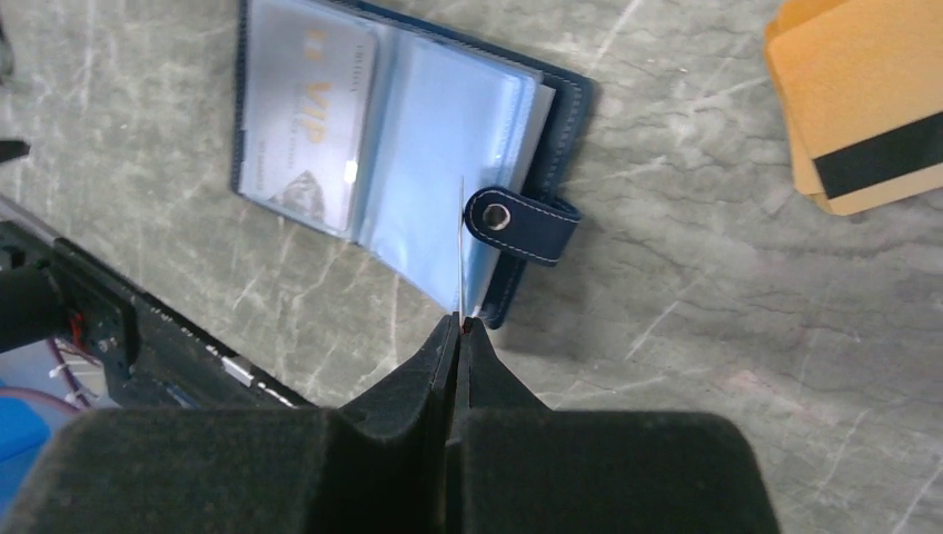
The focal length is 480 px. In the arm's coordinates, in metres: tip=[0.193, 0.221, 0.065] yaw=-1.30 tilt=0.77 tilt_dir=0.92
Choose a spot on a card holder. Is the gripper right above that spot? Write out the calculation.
Card holder: pixel (394, 114)
Spot straight below the gripper: (536, 277)
Error right in the picture ≈ -0.060 m
Error up in the picture ≈ 0.063 m
Picture right, in the arm's axes = (cos(yaw), sin(yaw)) = (cos(-1.30), sin(-1.30)) = (0.267, -0.964)
Picture up, in the arm's axes = (-sin(yaw), cos(yaw)) = (0.964, 0.267)
Move = error right × picture right + error up × picture up = -0.060 × (0.267, -0.964) + 0.063 × (0.964, 0.267) = (0.045, 0.075) m
New position = tip + move = (0.193, 0.221) + (0.045, 0.075) = (0.238, 0.296) m
Distance to move = √(0.045² + 0.075²) = 0.087 m
Lined up (within 0.02 m)? 0.087 ≥ 0.02, so no
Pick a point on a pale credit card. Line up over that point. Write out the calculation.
Pale credit card: pixel (313, 49)
Spot straight below the gripper: (536, 277)
Error right in the picture ≈ -0.093 m
Error up in the picture ≈ 0.089 m
Picture right, in the arm's axes = (cos(yaw), sin(yaw)) = (cos(-1.30), sin(-1.30)) = (0.267, -0.964)
Picture up, in the arm's axes = (-sin(yaw), cos(yaw)) = (0.964, 0.267)
Move = error right × picture right + error up × picture up = -0.093 × (0.267, -0.964) + 0.089 × (0.964, 0.267) = (0.061, 0.113) m
New position = tip + move = (0.193, 0.221) + (0.061, 0.113) = (0.254, 0.334) m
Distance to move = √(0.061² + 0.113²) = 0.128 m
Lined up before moving (within 0.02 m)? 0.128 ≥ 0.02, so no
